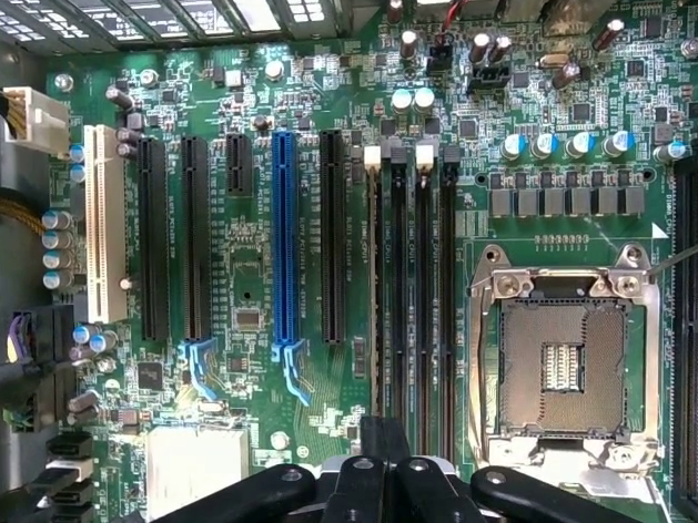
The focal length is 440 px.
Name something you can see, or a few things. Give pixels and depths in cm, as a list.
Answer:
- processor socket [565, 366]: 18.2 cm

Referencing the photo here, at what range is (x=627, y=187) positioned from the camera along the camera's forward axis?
0.576 feet

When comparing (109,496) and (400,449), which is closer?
(400,449)

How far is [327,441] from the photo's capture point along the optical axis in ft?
0.64

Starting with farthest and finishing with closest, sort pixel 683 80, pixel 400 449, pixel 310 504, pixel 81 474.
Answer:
pixel 81 474 > pixel 683 80 > pixel 400 449 > pixel 310 504

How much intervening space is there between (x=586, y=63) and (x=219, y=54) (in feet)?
0.52

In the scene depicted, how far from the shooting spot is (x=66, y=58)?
202 millimetres

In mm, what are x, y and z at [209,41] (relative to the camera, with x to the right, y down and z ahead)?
(-62, -98, 194)

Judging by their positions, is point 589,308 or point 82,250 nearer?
point 589,308

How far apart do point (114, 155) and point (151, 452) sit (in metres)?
0.13

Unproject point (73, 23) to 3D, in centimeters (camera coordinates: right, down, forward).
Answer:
(-11.3, -9.8, 17.8)

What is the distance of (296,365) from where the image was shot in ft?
0.62

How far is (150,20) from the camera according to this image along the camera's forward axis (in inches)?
7.00

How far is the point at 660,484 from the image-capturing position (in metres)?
0.18

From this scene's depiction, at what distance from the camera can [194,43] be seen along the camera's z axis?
0.641 feet

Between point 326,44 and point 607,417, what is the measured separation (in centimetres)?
19.9

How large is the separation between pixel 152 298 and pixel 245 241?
0.157 feet

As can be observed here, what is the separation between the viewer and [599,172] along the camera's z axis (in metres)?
0.18
